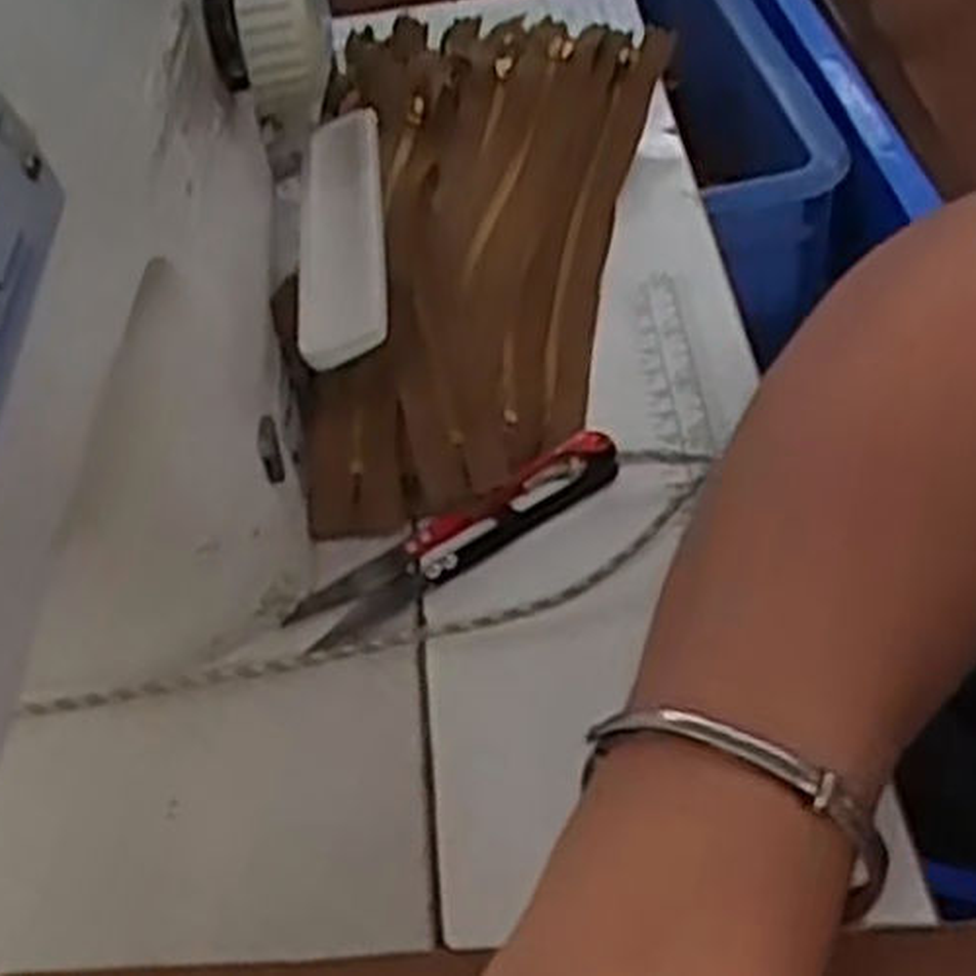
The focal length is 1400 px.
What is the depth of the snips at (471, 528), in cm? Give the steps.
Endpoints: (286, 625), (601, 431)
Actual size ≈ 10.5 cm
Size in pixels = √((601 − 286)² + (625 − 431)²) = 370 px
Depth = focal length × actual size ÷ size in pixels = 1400 × 10.5 ÷ 370 = 39.7 cm
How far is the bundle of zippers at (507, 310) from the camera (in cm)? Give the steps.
Endpoints: (462, 19), (415, 522)
Actual size ≈ 17.7 cm
Size in pixels = √((462 − 415)² + (522 − 19)²) = 505 px
Depth = focal length × actual size ÷ size in pixels = 1400 × 17.7 ÷ 505 = 49.1 cm
